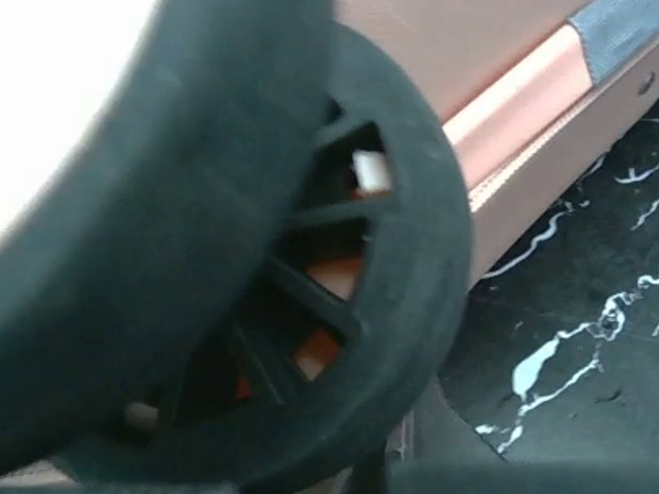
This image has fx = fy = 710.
Tell me the distance from the viewpoint to point x=330, y=406. -> 72 mm.
Compared with point x=643, y=436, is point x=283, y=452 farther from the camera? (Y/N) -> N.
checking depth order, point x=338, y=445 or point x=491, y=281 nearer the camera? -> Point x=338, y=445.
What's the depth to point x=129, y=462? -> 71 mm.
Depth to point x=343, y=349, please. -> 72 mm.
